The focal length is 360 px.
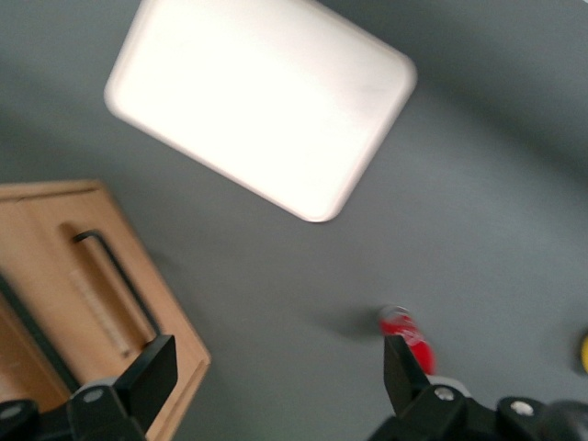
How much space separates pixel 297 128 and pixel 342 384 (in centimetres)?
42.7

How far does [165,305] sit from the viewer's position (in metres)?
0.547

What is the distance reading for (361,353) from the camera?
58.4 cm

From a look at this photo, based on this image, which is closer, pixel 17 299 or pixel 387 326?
pixel 17 299

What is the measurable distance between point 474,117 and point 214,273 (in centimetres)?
46.0

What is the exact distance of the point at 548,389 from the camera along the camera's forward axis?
1.915 ft

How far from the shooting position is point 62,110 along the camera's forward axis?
0.532 m

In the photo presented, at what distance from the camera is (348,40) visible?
1.635 ft

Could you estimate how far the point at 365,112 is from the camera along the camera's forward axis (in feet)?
1.692

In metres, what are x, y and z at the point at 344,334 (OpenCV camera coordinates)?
(0.075, 0.187, 0.579)

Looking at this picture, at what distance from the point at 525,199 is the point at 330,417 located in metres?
0.477

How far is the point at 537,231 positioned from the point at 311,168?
35.9cm

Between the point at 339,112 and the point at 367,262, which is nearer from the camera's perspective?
the point at 339,112

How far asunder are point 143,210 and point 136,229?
0.108 feet

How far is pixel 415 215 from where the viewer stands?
0.540 meters

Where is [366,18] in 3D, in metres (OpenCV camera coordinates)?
(0.095, -0.283, 0.493)

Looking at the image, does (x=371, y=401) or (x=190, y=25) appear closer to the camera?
(x=190, y=25)

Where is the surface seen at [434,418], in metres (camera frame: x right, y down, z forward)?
(0.032, 0.047, 0.084)

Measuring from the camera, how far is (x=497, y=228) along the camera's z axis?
0.539 meters

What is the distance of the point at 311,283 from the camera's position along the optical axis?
566 mm

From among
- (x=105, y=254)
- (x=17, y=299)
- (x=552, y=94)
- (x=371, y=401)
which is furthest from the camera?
(x=371, y=401)

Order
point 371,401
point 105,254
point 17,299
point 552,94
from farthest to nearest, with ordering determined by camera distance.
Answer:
point 371,401
point 552,94
point 105,254
point 17,299

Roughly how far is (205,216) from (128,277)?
0.479 feet
